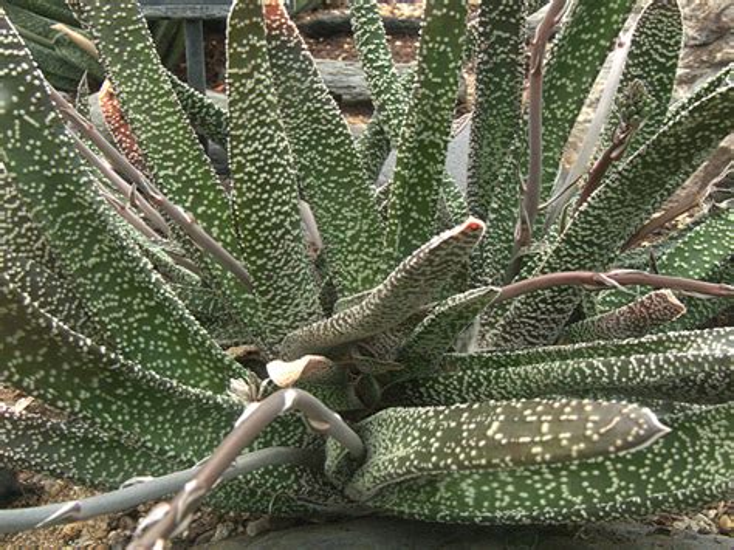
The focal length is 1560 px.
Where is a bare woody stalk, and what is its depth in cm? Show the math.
Position in the image: (147, 191)
Edge pixels: (51, 96), (251, 284)
Size in pixels = sqrt((251 - 51)**2 + (284 - 96)**2) = 274 px
Real size ~ 19.9 cm
Distance from the camera = focal length * real size / size in pixels = 1560 * 19.9 / 274 = 113.3 cm
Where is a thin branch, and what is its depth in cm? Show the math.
Position in the image: (592, 127)
Edge pixels: (548, 226), (637, 19)
Size in pixels = sqrt((637 - 548)**2 + (226 - 19)**2) = 225 px
Real size ~ 17.9 cm
Distance from the camera = focal length * real size / size in pixels = 1560 * 17.9 / 225 = 124.1 cm
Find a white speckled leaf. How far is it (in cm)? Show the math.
Position in the image: (584, 482)
Edge pixels: (373, 507), (733, 460)
Size in pixels = sqrt((733 - 373)**2 + (507 - 460)**2) = 363 px
Real size ~ 23.3 cm
Distance from the camera = focal length * real size / size in pixels = 1560 * 23.3 / 363 = 100.1 cm
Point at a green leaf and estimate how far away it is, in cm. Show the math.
Position in the image: (491, 440)
Edge pixels: (327, 459), (658, 422)
Size in pixels = sqrt((658 - 327)**2 + (459 - 422)**2) = 333 px
Real size ~ 19.6 cm
Distance from the camera = focal length * real size / size in pixels = 1560 * 19.6 / 333 = 91.8 cm
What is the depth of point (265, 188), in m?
1.085
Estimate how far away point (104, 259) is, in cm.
105.1
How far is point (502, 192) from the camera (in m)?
1.235
